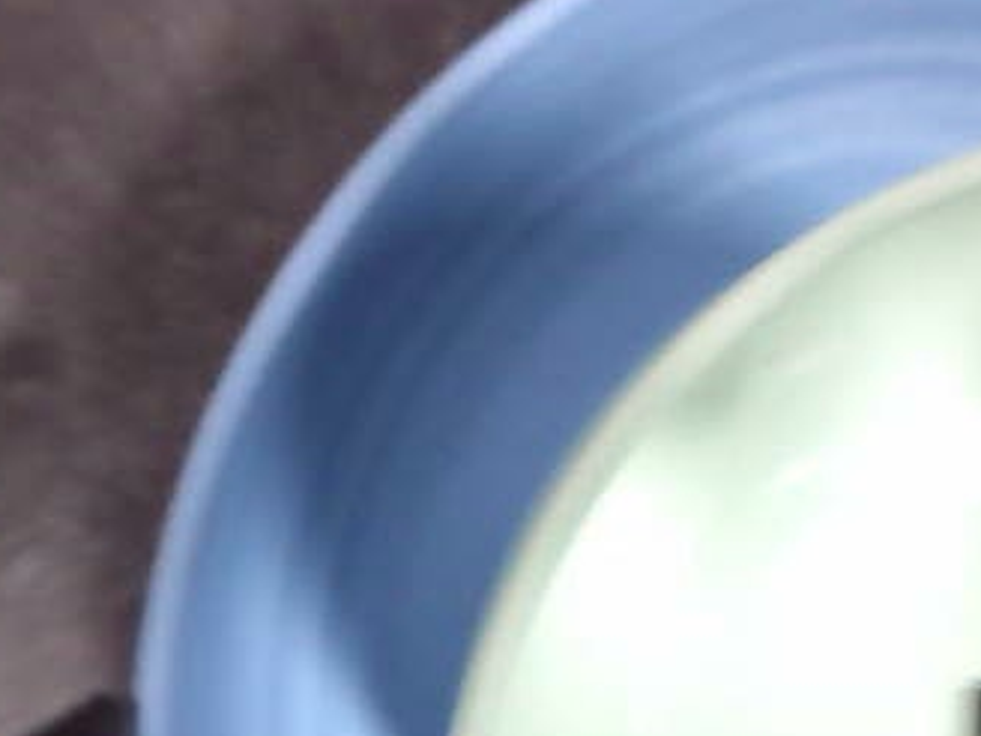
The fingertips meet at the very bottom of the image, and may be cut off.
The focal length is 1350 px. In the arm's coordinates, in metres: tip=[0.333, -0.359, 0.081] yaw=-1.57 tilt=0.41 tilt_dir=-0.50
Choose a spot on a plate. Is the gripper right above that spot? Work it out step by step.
Plate: at (868, 16)
Where the gripper would land: (512, 665)
Offset right in the picture ≈ 0.044 m
Offset up in the picture ≈ 0.075 m
Picture right, in the arm's axes = (cos(yaw), sin(yaw)) = (cos(-1.57), sin(-1.57)) = (0.001, -1.000)
Picture up, in the arm's axes = (-sin(yaw), cos(yaw)) = (1.000, 0.001)
Move = offset right × picture right + offset up × picture up = 0.044 × (0.001, -1.000) + 0.075 × (1.000, 0.001) = (0.075, -0.044) m
Goal = tip + move = (0.333, -0.359) + (0.075, -0.044) = (0.408, -0.403) m
Distance to move = √(0.075² + (-0.044)²) = 0.087 m
Lined up (within 0.02 m)? 0.087 ≥ 0.02, so no
